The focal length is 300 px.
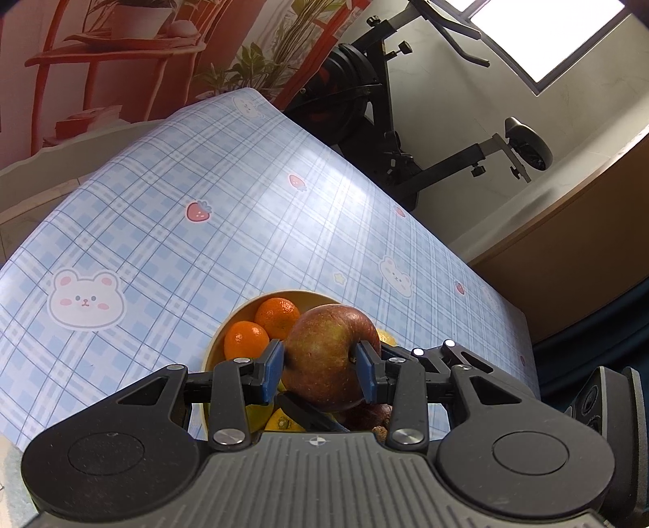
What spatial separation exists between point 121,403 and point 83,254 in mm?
192

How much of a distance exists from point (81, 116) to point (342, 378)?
77.3 cm

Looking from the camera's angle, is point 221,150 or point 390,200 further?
point 390,200

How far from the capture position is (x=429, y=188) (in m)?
1.29

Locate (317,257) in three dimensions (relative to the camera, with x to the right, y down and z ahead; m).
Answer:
(0.000, -0.021, 0.346)

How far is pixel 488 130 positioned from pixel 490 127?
0.042 ft

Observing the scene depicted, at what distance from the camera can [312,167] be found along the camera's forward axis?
1.432ft

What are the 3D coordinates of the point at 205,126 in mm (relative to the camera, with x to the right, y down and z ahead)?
(-148, -198, 349)

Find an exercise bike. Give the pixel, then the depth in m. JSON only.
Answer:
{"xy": [383, 150], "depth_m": 0.889}

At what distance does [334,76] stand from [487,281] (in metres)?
0.92

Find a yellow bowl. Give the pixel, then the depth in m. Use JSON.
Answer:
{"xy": [217, 341], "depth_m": 0.206}

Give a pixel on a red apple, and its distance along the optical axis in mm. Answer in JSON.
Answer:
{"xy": [325, 349], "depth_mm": 152}

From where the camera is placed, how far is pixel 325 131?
113.9 cm

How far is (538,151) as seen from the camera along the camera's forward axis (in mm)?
674

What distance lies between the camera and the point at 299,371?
154 millimetres

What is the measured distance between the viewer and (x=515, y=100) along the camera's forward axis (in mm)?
890

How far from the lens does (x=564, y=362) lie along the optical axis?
2.022 feet

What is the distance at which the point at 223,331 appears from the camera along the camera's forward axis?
21.3 centimetres

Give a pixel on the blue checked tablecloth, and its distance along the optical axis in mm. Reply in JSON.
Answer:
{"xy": [203, 183], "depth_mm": 301}

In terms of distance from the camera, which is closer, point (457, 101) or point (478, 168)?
point (478, 168)

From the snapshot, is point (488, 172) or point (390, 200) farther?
point (488, 172)
